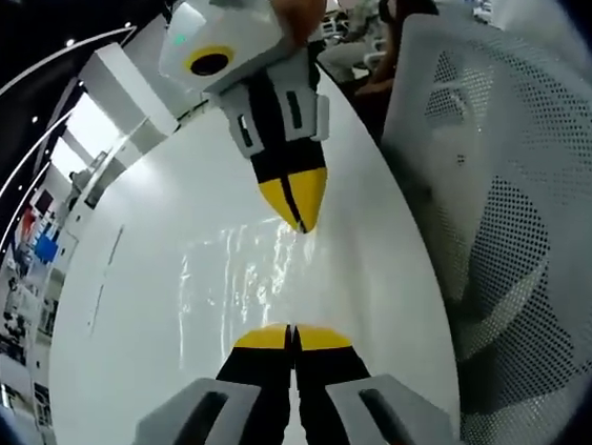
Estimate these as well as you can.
please estimate depth for the point at (180,314)
In cm, please. Round it. Say it as you would aloud.
Answer:
Twenty-three centimetres
Give me the depth of the point at (159,125). In cm, please. Round it. Say it as you would aloud.
Answer:
Three hundred forty-six centimetres
What's the z-distance of the point at (188,125) from the camera? In cm, please. Round it. Say it as you would aloud.
Answer:
Seventy centimetres
